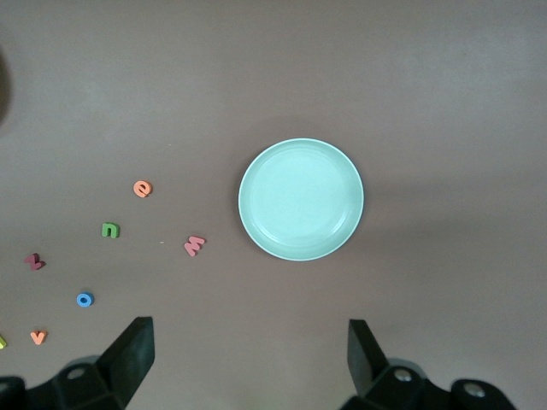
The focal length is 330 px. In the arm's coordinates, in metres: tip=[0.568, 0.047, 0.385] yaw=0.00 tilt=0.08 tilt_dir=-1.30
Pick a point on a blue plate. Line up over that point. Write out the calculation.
Blue plate: at (301, 190)
Going straight down, the gripper lands at: (261, 198)
Gap right in the picture ≈ 0.065 m
Gap up in the picture ≈ 0.012 m
Picture right, in the arm's axes = (cos(yaw), sin(yaw)) = (cos(0.00), sin(0.00)) = (1.000, 0.000)
Picture up, in the arm's axes = (-sin(yaw), cos(yaw)) = (0.000, 1.000)
Move = gap right · picture right + gap up · picture up = 0.065 · (1.000, 0.000) + 0.012 · (0.000, 1.000) = (0.065, 0.012) m
Target = tip + move = (0.568, 0.047) + (0.065, 0.012) = (0.633, 0.059) m
Distance to move = √(0.065² + 0.012²) = 0.066 m
Lined up before the move (within 0.02 m)? 0.066 ≥ 0.02, so no
